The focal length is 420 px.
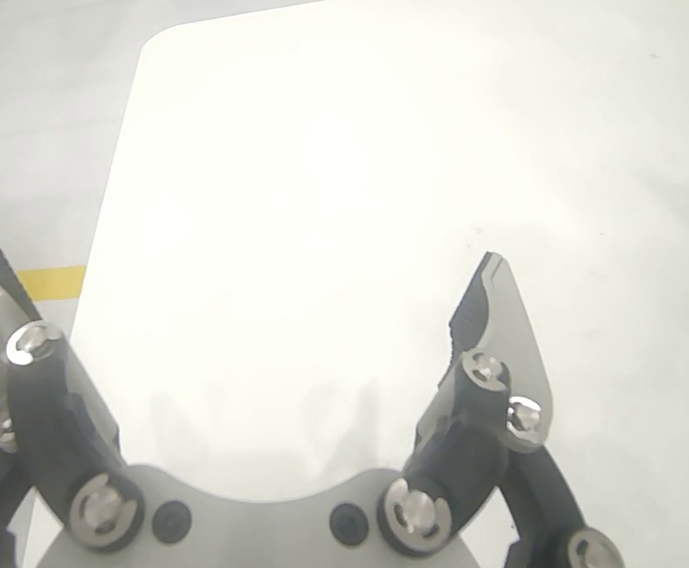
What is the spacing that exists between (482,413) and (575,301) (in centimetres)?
24.4

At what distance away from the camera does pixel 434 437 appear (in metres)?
0.086

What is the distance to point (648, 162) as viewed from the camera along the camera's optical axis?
0.350 metres

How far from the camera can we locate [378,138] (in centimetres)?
36.5

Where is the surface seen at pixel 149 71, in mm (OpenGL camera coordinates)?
(-218, 241, -421)

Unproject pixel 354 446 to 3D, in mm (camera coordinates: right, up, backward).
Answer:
(5, -91, -252)

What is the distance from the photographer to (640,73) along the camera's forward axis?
40.1 cm

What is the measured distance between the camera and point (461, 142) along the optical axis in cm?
36.2

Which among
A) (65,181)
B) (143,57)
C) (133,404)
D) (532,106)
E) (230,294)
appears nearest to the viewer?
(133,404)

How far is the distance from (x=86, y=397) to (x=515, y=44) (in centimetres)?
48.9

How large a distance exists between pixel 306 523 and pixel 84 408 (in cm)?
4.6

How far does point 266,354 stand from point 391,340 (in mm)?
80

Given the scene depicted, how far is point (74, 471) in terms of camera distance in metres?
0.068

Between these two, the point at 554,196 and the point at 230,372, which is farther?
the point at 554,196

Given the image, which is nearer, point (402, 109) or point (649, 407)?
point (649, 407)

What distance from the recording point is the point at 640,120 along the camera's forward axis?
37.2cm

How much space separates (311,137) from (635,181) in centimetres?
25.2

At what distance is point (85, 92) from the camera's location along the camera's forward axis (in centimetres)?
138.5

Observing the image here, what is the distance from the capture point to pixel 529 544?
86mm

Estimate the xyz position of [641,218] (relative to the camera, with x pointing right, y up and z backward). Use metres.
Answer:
(0.208, 0.047, -0.326)

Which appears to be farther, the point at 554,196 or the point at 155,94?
the point at 155,94

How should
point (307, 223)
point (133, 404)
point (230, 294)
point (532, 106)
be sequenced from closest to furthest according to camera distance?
point (133, 404) < point (230, 294) < point (307, 223) < point (532, 106)
